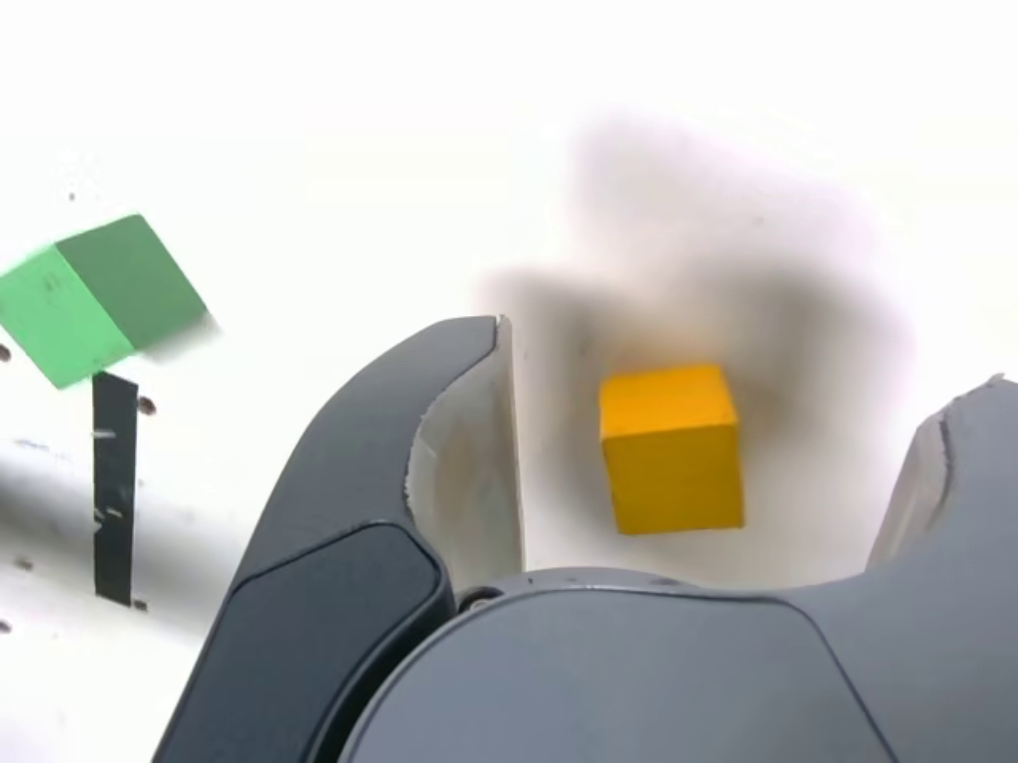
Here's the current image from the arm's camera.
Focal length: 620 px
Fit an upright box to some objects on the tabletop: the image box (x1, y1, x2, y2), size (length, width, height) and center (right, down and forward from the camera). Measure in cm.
1. yellow cube: [600, 366, 744, 534], [3.8, 3.5, 4.8], [5.2, 1.9, 20.3] cm

